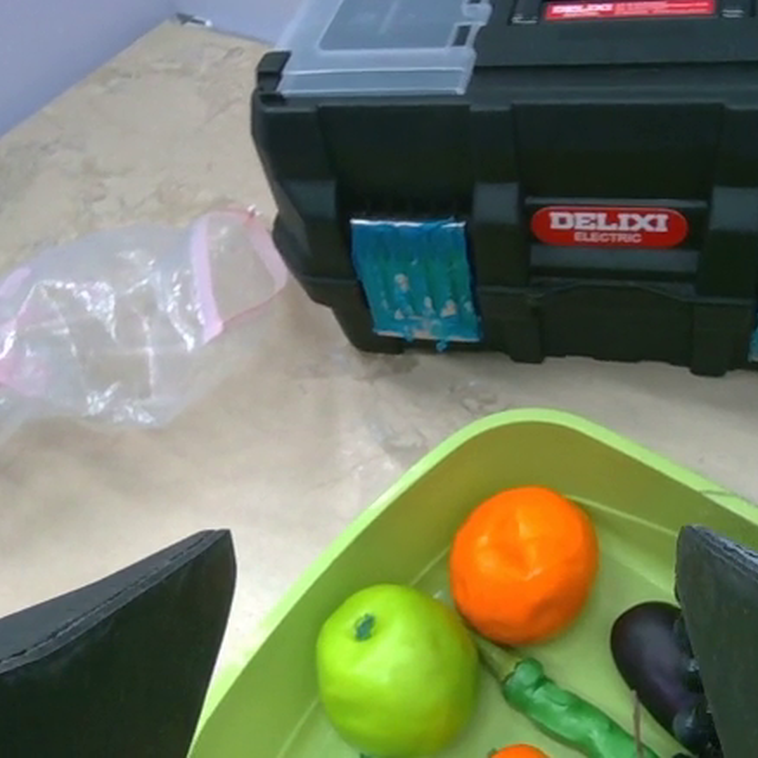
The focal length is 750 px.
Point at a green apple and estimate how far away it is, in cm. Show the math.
Position in the image: (397, 646)
Edges: (317, 671), (478, 671)
Size in pixels = 478 − 317 = 161 px
Real size ≈ 7.5 cm
Distance = focal length × real size / size in pixels = 750 × 7.5 / 161 = 34.9 cm
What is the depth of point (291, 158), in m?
0.402
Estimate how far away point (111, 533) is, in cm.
48.8
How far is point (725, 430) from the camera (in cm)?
46.4
